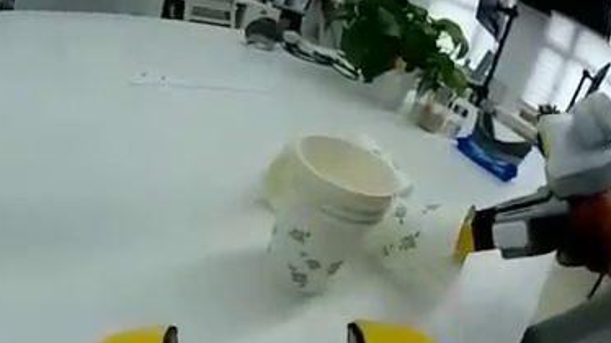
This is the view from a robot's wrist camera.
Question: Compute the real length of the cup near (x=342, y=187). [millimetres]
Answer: 113 millimetres

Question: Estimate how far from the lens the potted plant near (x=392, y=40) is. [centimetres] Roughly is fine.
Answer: 74 centimetres

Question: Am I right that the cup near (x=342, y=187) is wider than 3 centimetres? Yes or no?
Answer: yes

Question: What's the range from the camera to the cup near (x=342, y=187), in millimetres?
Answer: 195 millimetres

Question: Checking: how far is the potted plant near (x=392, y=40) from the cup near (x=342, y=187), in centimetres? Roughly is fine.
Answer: 68 centimetres

